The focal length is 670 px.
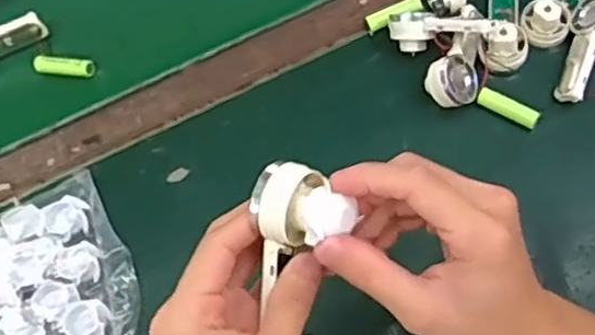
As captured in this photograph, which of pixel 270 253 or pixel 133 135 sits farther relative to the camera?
pixel 133 135

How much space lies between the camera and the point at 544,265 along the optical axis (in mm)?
465

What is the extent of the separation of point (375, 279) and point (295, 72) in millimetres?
302

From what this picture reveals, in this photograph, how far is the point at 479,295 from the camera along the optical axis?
0.971 ft

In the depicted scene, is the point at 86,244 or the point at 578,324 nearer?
the point at 578,324

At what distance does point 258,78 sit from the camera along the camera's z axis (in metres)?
0.588

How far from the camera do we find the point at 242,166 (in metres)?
0.562

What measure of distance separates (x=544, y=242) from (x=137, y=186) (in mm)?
317

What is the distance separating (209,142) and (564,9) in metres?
0.312

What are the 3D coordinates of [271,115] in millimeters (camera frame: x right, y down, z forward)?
(-19, -44, 575)

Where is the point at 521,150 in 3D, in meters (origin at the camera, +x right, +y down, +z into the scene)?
(0.172, -0.013, 0.496)

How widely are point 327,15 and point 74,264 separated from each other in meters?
0.282

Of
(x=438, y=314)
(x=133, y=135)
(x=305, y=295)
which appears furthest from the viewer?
(x=133, y=135)

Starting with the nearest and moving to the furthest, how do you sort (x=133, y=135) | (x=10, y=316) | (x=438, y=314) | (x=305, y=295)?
(x=438, y=314), (x=305, y=295), (x=10, y=316), (x=133, y=135)

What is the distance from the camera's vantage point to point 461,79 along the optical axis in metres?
0.516

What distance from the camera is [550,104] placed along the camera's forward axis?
508 millimetres

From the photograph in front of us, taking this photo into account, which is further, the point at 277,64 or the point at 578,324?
the point at 277,64

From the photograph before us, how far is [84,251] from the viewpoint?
53.2 centimetres

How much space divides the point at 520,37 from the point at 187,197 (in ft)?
0.970

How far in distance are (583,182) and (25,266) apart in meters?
0.413

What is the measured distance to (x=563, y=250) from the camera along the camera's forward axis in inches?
18.29

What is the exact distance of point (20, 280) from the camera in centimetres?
52.2

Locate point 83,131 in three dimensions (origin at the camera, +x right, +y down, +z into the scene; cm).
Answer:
(-17.3, -3.0, 59.1)
